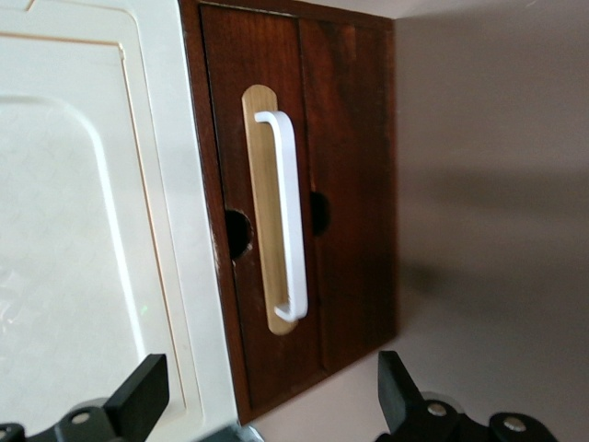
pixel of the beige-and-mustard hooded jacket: Not in frame
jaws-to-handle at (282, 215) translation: 0 in right, then 2 in up, then 4 in forward
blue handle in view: False
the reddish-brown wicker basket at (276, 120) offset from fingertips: No reddish-brown wicker basket in view
